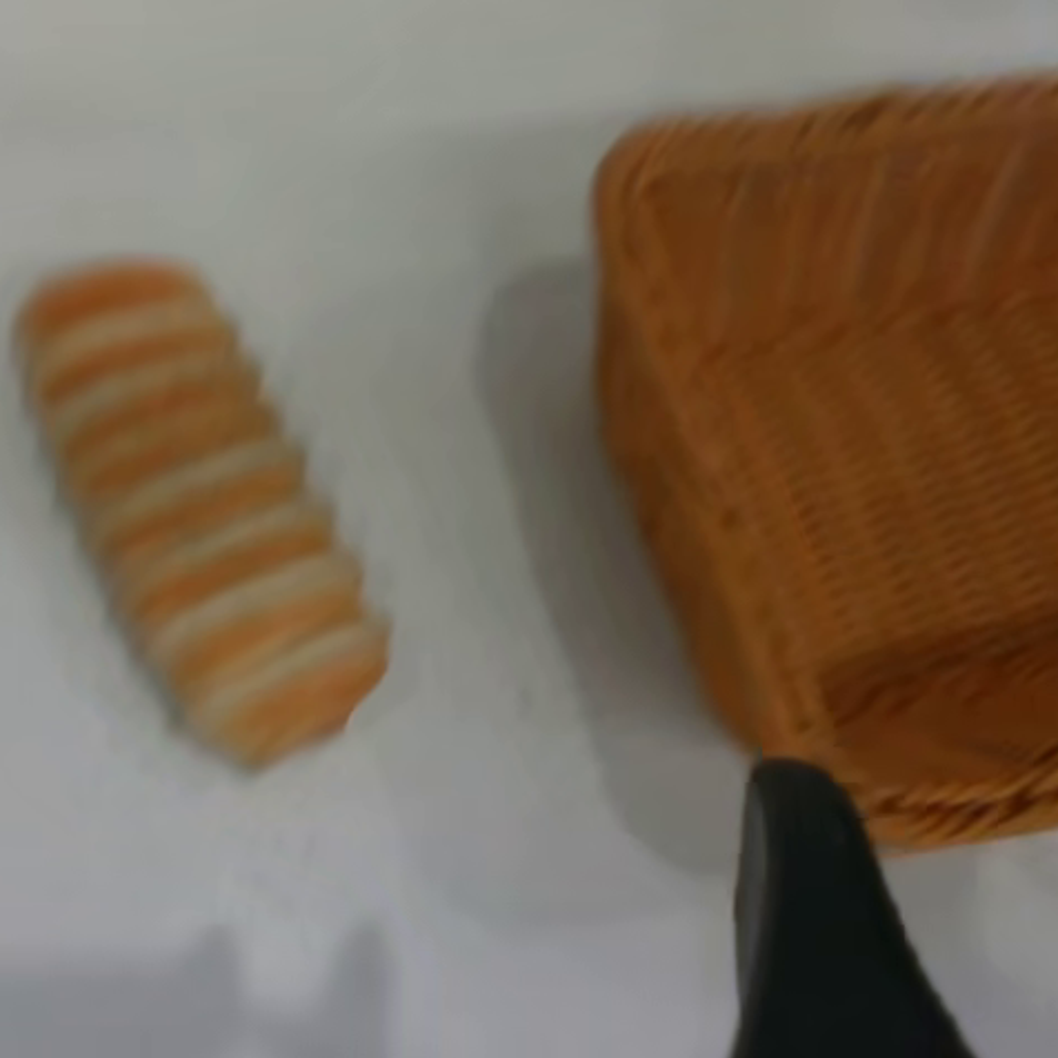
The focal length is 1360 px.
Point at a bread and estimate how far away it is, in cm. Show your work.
Position in the image: (201, 545)
Opposite edges: (76, 270), (312, 741)
Apparent size = √((312 − 76)² + (741 − 270)²) = 527 px
Physical size ≈ 14.1 cm
Depth = focal length × physical size / apparent size = 1360 × 14.1 / 527 = 36.4 cm
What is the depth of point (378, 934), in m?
0.366
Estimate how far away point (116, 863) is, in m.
0.354
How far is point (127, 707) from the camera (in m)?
0.367
